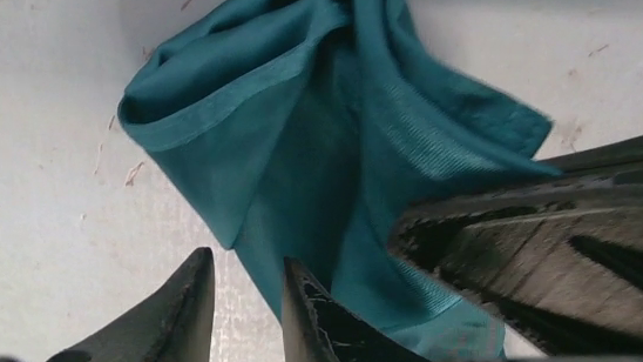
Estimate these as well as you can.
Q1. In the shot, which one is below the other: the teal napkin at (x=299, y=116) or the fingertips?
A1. the fingertips

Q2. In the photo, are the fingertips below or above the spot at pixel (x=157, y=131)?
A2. below

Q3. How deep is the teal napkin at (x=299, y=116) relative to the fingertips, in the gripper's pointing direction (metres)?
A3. 0.023

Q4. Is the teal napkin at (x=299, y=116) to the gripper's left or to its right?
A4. right

